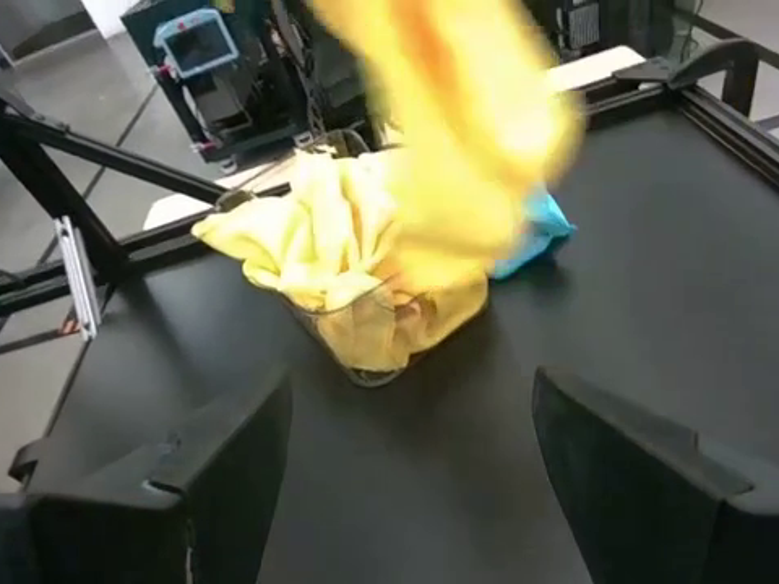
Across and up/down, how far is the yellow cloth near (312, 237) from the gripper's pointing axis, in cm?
The gripper should go 5.6 cm to the left and 5.2 cm down.
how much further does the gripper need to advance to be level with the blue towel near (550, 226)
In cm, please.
Approx. 37.1 cm.
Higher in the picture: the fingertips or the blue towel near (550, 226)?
The blue towel near (550, 226) is higher in the picture.
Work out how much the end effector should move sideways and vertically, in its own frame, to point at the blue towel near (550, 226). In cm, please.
In the gripper's frame, pointing the fingers straight at the blue towel near (550, 226) calls for a shift of 15.5 cm to the right and 5.3 cm down.
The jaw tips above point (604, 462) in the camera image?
Yes.
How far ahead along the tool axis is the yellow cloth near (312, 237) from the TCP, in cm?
Still 32.5 cm.
